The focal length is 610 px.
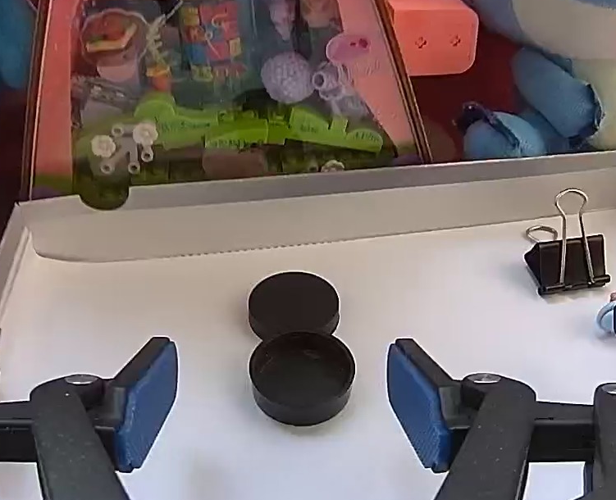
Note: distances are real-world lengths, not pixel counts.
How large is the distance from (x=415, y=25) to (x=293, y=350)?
0.482 feet

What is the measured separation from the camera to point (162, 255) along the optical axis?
0.248 meters

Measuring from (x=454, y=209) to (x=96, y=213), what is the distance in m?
0.149

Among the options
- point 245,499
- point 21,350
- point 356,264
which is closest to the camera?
point 245,499

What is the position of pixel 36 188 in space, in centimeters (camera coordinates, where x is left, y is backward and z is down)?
(11.2, -23.6, -2.4)

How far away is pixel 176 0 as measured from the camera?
215 mm

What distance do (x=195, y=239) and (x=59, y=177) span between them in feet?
0.205

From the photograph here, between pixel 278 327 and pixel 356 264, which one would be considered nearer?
pixel 278 327

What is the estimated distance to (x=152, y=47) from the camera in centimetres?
22.3

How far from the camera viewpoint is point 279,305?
0.222 meters

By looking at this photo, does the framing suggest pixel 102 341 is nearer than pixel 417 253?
Yes

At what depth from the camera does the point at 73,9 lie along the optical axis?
0.650 feet

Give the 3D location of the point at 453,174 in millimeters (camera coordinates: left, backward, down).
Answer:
(-60, -249, -31)

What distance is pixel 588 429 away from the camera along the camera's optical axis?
9.0 centimetres

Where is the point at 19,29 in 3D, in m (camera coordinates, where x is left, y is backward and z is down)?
(0.113, -0.209, -0.085)

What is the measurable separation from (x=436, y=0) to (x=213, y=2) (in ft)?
0.332

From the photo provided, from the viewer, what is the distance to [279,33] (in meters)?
0.224

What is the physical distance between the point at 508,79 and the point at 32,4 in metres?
0.214

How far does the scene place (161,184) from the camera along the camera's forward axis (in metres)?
0.245

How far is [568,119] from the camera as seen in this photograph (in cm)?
25.6

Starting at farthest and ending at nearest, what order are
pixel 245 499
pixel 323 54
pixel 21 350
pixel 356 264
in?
pixel 356 264 > pixel 323 54 > pixel 21 350 > pixel 245 499

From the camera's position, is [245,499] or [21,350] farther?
[21,350]

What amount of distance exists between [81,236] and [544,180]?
0.198 meters
